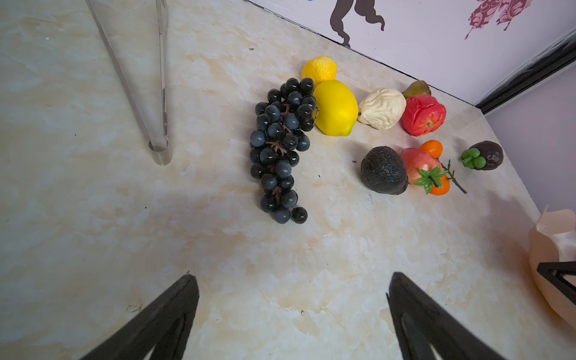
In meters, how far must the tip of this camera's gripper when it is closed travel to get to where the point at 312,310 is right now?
0.14

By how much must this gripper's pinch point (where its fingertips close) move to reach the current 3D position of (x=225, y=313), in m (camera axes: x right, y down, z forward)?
(-0.057, 0.065, 0.080)

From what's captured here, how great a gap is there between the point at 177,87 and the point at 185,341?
0.814ft

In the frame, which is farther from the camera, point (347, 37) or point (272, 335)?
point (347, 37)

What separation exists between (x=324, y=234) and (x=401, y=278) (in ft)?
0.53

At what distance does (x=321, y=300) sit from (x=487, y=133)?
27.68 inches

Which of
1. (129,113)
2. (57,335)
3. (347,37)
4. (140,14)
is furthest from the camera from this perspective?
(347,37)

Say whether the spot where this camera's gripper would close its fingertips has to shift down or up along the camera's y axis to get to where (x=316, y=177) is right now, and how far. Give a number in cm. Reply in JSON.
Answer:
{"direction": "up", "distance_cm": 4.3}

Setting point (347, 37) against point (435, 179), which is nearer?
point (435, 179)

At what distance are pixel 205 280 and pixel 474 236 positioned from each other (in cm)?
44.0

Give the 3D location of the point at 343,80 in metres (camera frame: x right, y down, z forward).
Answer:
(0.103, -0.170, 0.403)

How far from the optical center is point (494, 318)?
29.4cm

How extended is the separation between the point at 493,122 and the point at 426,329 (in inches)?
35.22

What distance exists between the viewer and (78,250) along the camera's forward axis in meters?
0.15

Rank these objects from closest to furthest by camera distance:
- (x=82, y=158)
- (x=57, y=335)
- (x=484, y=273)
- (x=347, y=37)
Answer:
(x=57, y=335), (x=82, y=158), (x=484, y=273), (x=347, y=37)

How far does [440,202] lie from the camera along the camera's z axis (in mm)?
361

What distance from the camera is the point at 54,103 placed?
18.9 centimetres

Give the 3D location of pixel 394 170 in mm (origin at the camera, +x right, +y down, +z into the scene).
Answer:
(134, -1, 262)

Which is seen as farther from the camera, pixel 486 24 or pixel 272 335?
pixel 486 24

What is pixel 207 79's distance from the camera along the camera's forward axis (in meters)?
0.27

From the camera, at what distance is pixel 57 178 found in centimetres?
16.7

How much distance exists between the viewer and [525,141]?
593 mm

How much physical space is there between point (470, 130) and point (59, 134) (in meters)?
0.79

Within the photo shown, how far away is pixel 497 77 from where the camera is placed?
0.62 meters

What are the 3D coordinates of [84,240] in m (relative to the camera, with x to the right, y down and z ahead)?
(-0.164, 0.051, 0.158)

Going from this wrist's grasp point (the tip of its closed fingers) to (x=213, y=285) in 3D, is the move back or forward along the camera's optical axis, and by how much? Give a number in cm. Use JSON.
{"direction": "forward", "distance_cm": 8.5}

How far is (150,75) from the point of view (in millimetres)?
240
